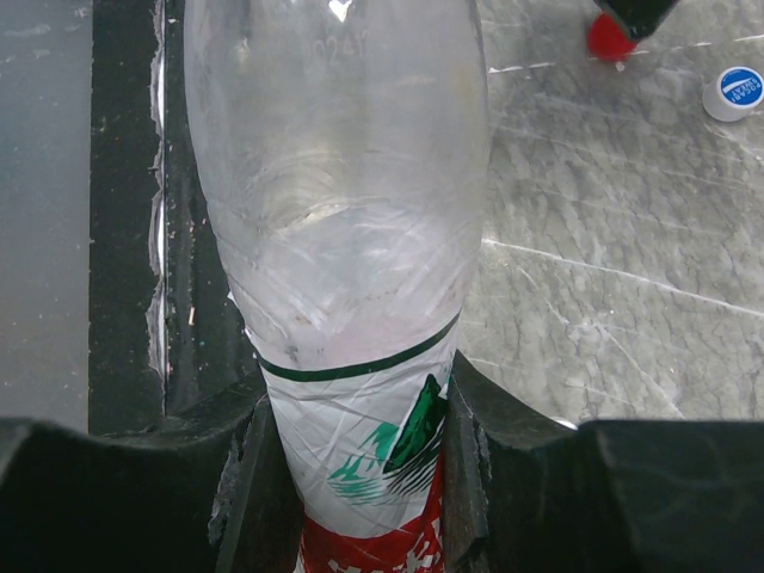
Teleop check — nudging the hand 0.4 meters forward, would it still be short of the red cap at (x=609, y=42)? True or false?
False

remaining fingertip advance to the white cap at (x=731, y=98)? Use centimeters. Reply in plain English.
Projected onto the approach axis, the distance from the fingertips to the white cap at (x=731, y=98) comes to 19.3 centimeters.

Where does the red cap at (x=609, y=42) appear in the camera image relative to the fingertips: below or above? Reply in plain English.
The red cap at (x=609, y=42) appears above the fingertips in the camera image.

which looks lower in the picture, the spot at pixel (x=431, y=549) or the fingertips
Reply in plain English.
In the picture, the spot at pixel (x=431, y=549) appears lower than the fingertips.

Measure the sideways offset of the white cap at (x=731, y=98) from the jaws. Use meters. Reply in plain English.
Relative to the jaws, the side-to-side position of the white cap at (x=731, y=98) is 0.215 meters to the right.

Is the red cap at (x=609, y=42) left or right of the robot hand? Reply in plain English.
With respect to the fingers, the red cap at (x=609, y=42) is located on the right.

